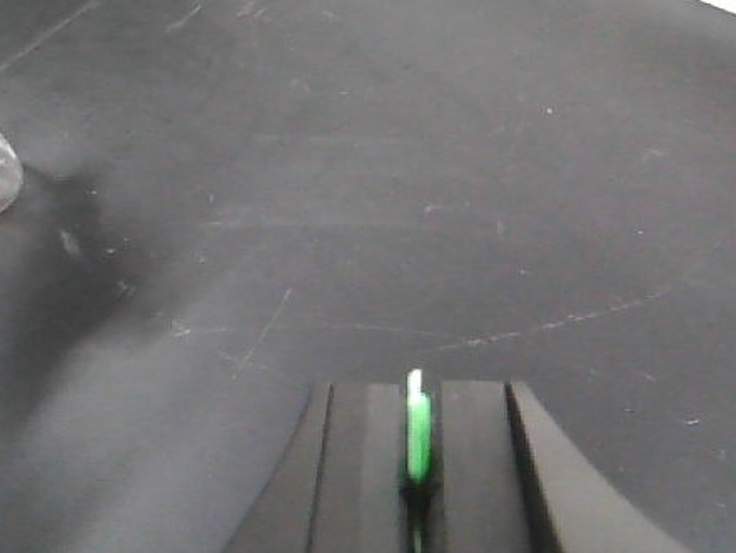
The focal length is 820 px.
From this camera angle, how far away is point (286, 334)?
1.406 ft

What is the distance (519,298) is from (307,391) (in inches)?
4.62

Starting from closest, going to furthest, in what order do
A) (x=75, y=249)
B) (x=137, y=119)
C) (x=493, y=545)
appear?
(x=493, y=545)
(x=75, y=249)
(x=137, y=119)

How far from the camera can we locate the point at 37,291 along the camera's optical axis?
45.9 cm

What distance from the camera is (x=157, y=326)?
0.44m

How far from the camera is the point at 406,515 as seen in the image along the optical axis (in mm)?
92

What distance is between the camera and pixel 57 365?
0.43 m

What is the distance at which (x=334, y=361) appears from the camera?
0.42 meters

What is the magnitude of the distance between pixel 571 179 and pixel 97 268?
26.8 cm

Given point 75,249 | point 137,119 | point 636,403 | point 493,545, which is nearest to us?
point 493,545

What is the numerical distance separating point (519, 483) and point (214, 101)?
460 millimetres

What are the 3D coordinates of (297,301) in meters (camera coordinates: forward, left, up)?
(0.438, 0.037, -0.013)

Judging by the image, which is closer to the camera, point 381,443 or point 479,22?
point 381,443

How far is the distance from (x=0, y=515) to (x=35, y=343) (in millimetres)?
87

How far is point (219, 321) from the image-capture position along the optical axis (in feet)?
1.43

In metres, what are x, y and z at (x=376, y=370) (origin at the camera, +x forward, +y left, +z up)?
(0.412, -0.004, -0.046)

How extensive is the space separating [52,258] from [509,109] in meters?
0.28

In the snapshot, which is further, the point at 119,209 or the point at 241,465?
the point at 119,209

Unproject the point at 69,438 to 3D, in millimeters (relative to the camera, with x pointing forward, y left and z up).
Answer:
(412, 142, -77)

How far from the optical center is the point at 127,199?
487 millimetres

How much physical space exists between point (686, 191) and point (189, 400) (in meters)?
0.29

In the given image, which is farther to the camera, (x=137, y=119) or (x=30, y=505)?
(x=137, y=119)

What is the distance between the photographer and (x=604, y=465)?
0.37m
